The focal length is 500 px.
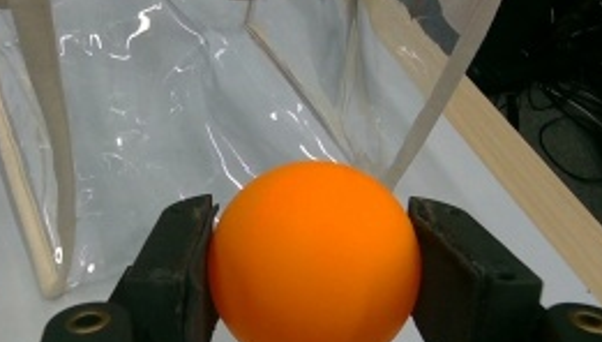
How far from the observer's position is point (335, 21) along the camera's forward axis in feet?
1.62

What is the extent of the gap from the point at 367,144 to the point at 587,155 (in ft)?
4.77

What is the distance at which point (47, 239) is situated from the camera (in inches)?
10.51

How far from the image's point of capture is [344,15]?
0.51 metres

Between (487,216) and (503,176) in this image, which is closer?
(487,216)

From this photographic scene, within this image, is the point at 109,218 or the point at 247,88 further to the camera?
the point at 247,88

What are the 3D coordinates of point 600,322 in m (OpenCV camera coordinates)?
(0.041, 0.021, 0.069)

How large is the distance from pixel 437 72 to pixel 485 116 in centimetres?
6.5

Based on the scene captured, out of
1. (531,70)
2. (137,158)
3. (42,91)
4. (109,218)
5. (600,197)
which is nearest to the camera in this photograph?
(42,91)

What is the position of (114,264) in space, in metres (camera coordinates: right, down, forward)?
(-0.106, 0.053, 0.275)

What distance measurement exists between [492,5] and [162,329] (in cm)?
21.8

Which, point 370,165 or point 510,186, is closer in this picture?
point 370,165

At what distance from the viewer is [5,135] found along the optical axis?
0.30m

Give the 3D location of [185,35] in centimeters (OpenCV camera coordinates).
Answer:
(-9.5, -11.0, 41.3)

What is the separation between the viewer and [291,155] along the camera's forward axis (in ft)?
1.21

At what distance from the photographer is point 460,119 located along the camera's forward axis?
48.8 centimetres

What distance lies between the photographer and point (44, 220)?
10.84 inches

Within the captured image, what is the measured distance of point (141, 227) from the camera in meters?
0.29

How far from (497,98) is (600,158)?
1.184 feet

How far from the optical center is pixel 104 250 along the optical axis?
279 mm

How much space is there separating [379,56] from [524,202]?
183 mm

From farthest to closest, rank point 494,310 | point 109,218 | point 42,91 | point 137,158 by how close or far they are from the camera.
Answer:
point 137,158 → point 109,218 → point 42,91 → point 494,310

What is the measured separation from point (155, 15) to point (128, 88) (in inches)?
3.41
